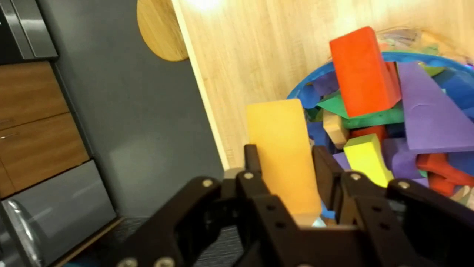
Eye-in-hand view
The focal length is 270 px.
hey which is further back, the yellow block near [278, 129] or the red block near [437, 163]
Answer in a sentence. The red block sits farther back.
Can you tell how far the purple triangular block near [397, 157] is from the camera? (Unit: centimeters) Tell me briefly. Maybe 35.9 cm.
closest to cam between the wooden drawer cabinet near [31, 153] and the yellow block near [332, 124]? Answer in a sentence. That's the yellow block.
